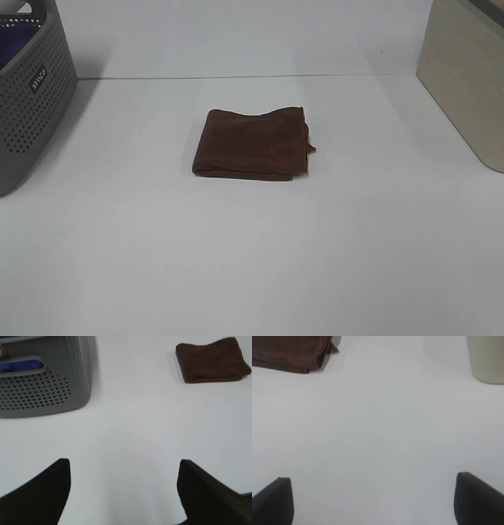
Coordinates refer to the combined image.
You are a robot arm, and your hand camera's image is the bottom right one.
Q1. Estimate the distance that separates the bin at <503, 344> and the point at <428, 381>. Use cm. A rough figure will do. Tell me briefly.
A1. About 13 cm apart.

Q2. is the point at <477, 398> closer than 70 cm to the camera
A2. yes

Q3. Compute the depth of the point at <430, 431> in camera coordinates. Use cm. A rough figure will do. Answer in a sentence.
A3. The depth is 41 cm.

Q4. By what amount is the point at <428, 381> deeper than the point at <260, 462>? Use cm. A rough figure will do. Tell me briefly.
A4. About 9 cm further away.

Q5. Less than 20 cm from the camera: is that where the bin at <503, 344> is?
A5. no

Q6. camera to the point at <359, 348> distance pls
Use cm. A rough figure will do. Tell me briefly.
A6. 52 cm or so.

